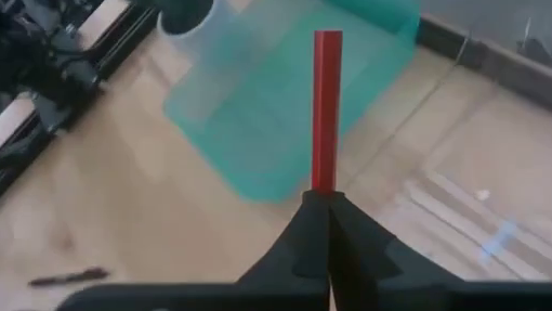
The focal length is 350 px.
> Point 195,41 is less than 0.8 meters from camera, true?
yes
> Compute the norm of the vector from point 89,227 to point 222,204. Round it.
It comes to 0.22 meters.
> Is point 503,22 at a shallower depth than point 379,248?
no
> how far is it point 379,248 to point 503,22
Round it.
I'd say 0.33 meters.
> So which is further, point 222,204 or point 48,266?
Point 48,266 is further away.
